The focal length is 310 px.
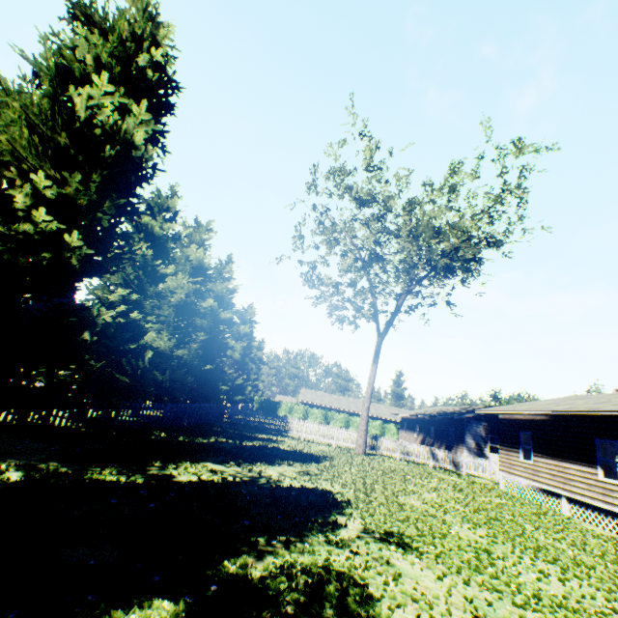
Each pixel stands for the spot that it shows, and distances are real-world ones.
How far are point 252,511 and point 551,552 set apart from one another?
7659mm

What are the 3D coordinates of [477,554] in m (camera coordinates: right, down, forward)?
(3.56, 5.19, 6.52)

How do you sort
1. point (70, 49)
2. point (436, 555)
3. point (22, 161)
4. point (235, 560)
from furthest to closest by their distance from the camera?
point (70, 49), point (22, 161), point (436, 555), point (235, 560)

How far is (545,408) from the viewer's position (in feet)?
49.7

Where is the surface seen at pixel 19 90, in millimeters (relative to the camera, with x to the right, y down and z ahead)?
(-6672, -5046, 7129)

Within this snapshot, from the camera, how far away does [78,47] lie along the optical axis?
28.0 feet

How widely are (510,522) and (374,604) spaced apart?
29.8 feet

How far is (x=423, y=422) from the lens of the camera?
37656mm

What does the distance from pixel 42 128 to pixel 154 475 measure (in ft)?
28.4

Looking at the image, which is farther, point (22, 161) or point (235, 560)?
point (22, 161)

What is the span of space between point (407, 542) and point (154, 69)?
14.6 meters

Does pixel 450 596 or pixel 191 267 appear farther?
pixel 191 267

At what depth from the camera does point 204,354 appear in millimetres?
21938

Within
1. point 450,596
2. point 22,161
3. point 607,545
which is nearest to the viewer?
point 450,596

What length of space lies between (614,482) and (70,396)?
19.4 metres

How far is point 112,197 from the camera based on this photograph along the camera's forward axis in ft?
25.4

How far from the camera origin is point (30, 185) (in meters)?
7.04

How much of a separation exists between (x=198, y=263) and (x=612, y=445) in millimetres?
28561

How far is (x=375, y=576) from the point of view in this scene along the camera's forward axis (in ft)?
15.4

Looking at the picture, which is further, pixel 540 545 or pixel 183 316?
pixel 183 316

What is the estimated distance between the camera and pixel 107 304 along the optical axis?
12375mm

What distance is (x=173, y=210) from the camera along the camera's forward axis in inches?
584

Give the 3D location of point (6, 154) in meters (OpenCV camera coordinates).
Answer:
(-6.84, -3.50, 6.98)
